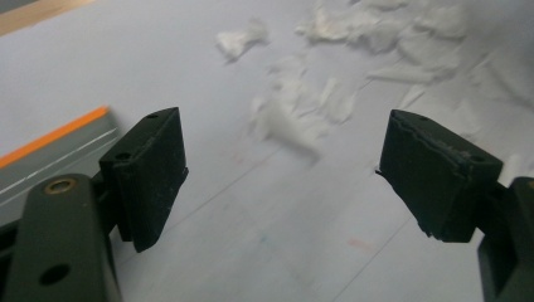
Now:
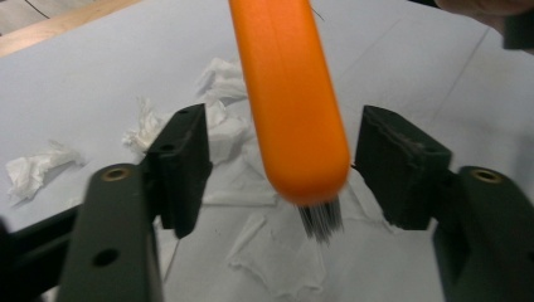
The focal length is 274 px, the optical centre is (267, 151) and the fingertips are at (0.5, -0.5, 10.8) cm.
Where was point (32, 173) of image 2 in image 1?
[233, 43]
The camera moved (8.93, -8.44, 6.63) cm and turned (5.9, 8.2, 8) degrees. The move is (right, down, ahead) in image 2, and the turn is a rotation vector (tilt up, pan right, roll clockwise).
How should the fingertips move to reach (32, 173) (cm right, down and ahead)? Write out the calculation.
Same point in image 1: (233, 43)
Lens distortion: small
Without the rotation = (233, 43) rotated by (-5.9, -8.2, -8) degrees = (181, 80)
Disparity in x = 181 − 32 = 149 px
Pixels from centre = 181 − 267 = -86 px
Depth = (focal length × move right − pixels from centre × move ahead) / disparity = (274 × 8.93 − (-86) × 6.63) / 149 = (2446.82 − (-570.18)) / 149 = 3017 / 149 = 20.2 cm
Right of the camera ≈ -17.5 cm
Down from the camera ≈ 1.6 cm
From the fingertips = (right, down, depth) − fingertips = (-17.5, 1.6, 20.2) − (0.5, -0.5, 10.8) = (-18.0, 2.1, 9.4) cm
Would closing now pinch that exact spot? no
